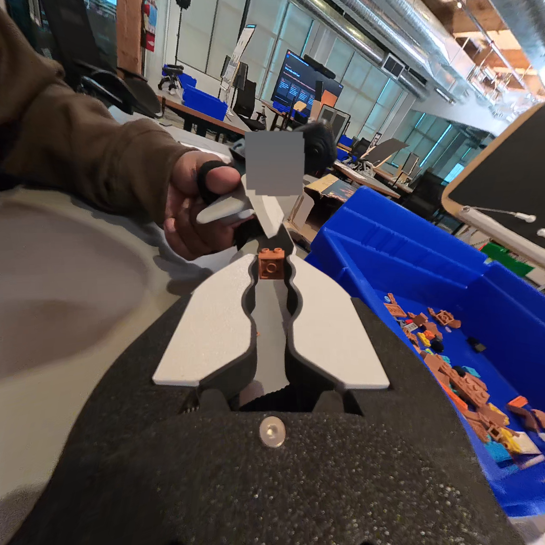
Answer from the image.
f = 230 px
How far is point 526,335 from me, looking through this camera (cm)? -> 28.7 cm
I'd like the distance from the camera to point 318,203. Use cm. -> 57.7 cm
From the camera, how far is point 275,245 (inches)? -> 7.2 in
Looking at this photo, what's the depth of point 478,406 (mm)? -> 199 mm
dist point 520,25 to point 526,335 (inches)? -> 171.2 in
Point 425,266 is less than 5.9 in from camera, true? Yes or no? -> no
